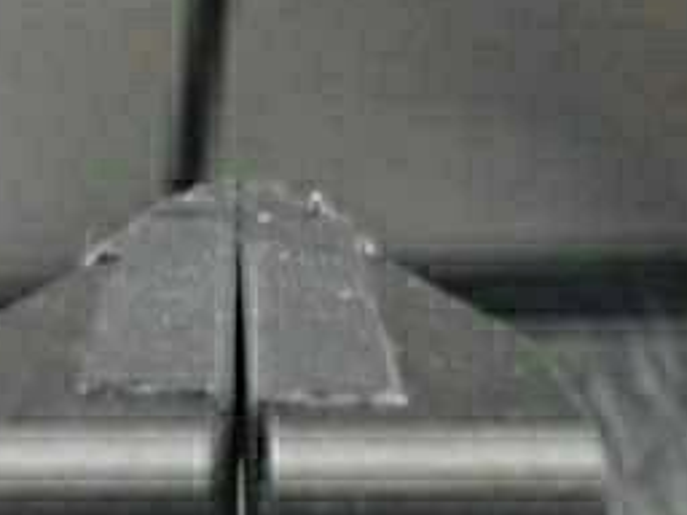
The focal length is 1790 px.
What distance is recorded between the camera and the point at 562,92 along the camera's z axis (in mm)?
1236

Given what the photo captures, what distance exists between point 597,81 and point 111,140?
34.0 centimetres

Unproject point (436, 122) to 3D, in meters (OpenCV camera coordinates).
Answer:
(0.063, -0.093, 1.223)

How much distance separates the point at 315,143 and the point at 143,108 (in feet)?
0.413

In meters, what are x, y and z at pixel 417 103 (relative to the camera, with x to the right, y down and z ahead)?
(0.050, -0.105, 1.208)

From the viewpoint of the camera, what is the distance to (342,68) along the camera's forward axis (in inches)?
46.19

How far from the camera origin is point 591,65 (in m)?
1.229

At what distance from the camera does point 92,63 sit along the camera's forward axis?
1.116m

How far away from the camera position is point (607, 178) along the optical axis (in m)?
1.300

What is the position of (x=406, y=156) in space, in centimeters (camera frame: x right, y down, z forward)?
(4.4, -7.0, 123.6)

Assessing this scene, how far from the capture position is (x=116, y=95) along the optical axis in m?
1.136

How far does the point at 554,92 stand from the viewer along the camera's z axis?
4.049ft

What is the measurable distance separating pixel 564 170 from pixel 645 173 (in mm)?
65

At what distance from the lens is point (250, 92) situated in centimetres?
116.4

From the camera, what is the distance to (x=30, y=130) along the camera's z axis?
3.727ft
